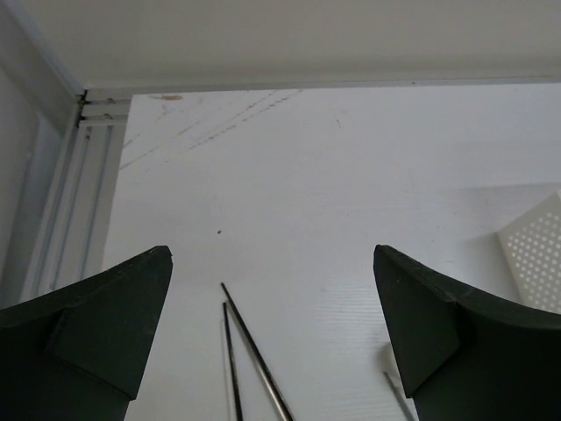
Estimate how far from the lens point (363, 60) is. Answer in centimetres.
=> 50.5 centimetres
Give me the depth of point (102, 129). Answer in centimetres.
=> 48.5 centimetres
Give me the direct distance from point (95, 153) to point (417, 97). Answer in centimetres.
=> 46.4 centimetres
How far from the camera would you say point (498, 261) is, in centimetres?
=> 39.2 centimetres
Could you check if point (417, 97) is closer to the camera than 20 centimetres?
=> no
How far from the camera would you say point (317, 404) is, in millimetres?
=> 327 millimetres
